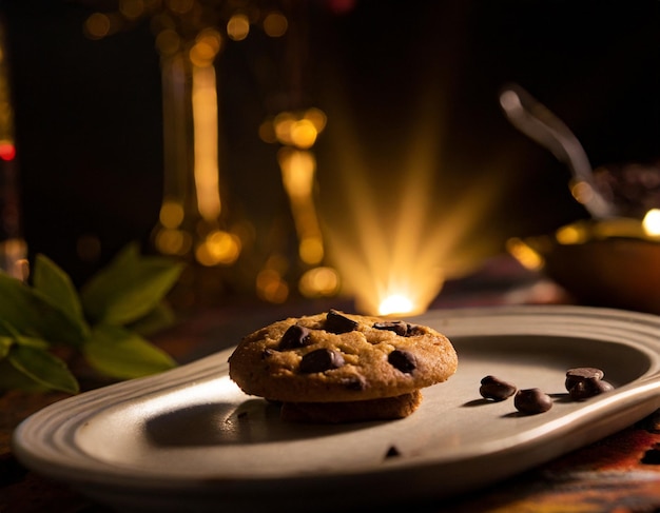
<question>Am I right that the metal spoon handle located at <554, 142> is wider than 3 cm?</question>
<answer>no</answer>
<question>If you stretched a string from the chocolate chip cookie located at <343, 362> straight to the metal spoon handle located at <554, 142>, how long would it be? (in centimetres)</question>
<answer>About 33.0 cm apart.</answer>
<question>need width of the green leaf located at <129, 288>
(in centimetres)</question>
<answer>About 2.2 cm, judging by the image.</answer>
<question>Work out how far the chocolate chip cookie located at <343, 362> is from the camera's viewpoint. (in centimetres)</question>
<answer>34.5 cm or so.</answer>
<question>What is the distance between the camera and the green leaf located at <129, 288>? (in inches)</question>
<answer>Depth: 17.2 in.</answer>
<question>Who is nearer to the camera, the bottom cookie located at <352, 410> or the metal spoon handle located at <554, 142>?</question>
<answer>That would be the bottom cookie.</answer>
